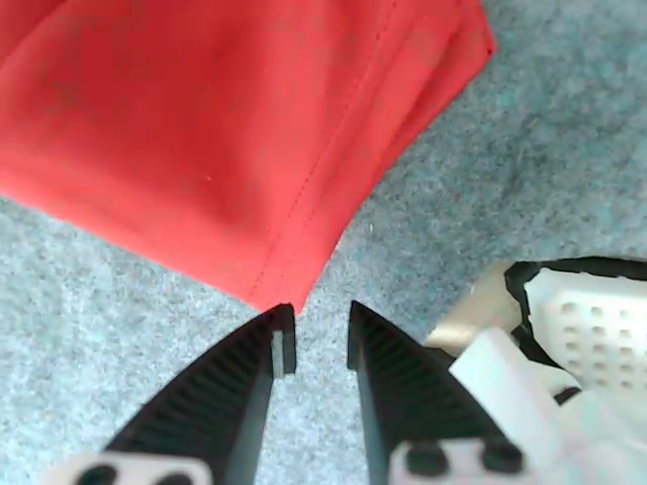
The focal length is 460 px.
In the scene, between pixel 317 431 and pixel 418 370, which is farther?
pixel 317 431

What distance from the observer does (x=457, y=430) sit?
8.4cm

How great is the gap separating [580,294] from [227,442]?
0.364 ft

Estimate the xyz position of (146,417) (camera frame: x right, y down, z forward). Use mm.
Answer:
(-32, 34, 88)

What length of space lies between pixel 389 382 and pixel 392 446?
0.73 inches

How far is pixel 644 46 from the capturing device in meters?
0.135

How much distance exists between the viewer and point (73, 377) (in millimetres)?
161

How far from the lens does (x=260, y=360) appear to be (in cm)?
10.8

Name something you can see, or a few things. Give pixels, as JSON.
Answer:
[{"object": "red shirt", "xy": [202, 131]}]

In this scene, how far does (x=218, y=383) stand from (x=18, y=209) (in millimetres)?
79

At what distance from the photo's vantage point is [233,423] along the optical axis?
0.088 metres

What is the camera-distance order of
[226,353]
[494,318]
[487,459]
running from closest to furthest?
[487,459]
[226,353]
[494,318]

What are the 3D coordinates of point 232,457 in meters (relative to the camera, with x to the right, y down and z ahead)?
(-0.014, 0.038, 0.081)

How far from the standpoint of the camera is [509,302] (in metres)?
0.155

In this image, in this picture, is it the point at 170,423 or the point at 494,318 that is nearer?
the point at 170,423

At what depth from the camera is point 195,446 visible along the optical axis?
0.082 m

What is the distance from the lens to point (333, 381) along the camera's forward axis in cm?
17.7

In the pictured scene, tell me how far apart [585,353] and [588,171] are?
6.0cm
